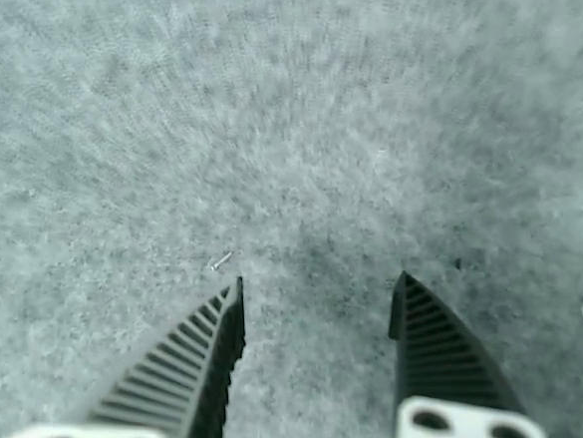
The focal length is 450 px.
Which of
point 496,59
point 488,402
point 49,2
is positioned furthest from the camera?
point 49,2

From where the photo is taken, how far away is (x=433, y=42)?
18.3 cm

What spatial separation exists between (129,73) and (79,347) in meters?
0.113

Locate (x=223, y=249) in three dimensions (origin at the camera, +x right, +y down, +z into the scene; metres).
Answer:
(-0.026, 0.012, 0.172)

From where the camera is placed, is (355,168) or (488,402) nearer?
(488,402)

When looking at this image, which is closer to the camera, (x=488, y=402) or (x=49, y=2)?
(x=488, y=402)

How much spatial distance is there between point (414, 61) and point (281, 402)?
14.0 cm

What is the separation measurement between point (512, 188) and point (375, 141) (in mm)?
54

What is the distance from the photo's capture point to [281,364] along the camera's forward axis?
0.161m

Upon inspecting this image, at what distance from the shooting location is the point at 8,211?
0.183 m

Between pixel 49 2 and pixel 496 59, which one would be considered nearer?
pixel 496 59

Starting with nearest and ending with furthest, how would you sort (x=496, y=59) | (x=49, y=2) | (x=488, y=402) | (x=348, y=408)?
(x=488, y=402) < (x=348, y=408) < (x=496, y=59) < (x=49, y=2)

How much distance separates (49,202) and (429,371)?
0.532 ft

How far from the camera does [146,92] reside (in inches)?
7.44

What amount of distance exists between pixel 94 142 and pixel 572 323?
0.194 m

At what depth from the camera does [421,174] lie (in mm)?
172

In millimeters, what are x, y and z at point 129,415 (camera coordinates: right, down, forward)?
(-28, 34, 79)

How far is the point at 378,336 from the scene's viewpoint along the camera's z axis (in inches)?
6.33

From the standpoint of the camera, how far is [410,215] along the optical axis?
169mm

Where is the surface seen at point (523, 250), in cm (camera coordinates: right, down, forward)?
(8.4, 1.1, 16.3)

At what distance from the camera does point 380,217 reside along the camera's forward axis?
0.556ft

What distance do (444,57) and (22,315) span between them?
0.636 ft

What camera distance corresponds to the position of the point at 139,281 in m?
0.172
